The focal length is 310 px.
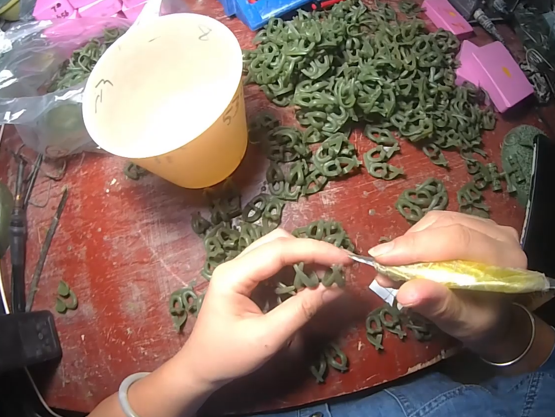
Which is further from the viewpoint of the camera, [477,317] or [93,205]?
[93,205]

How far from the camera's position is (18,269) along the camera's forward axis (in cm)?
25.6

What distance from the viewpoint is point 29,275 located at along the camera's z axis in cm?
27.0

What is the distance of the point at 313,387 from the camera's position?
248 mm

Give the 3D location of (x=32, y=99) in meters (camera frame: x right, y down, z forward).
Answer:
(-0.216, -0.094, 0.192)

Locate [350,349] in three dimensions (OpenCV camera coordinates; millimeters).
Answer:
(68, 129, 254)

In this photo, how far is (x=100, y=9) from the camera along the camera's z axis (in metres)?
0.248

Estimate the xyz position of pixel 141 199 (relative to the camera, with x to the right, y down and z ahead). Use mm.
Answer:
(-137, -9, 286)

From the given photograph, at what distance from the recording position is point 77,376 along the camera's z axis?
249 millimetres

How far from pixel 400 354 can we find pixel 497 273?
0.169 metres

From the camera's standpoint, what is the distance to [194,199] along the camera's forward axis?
285 mm

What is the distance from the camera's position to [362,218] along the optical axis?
276 millimetres

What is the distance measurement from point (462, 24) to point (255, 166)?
1.107 ft

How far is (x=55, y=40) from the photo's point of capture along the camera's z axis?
233 millimetres

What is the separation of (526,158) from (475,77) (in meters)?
0.110

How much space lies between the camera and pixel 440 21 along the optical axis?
11.88 inches

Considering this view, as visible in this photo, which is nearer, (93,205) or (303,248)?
(303,248)

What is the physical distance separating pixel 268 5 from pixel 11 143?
1.301 ft

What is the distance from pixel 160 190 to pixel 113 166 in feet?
0.214

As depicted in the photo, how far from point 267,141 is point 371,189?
0.108 m
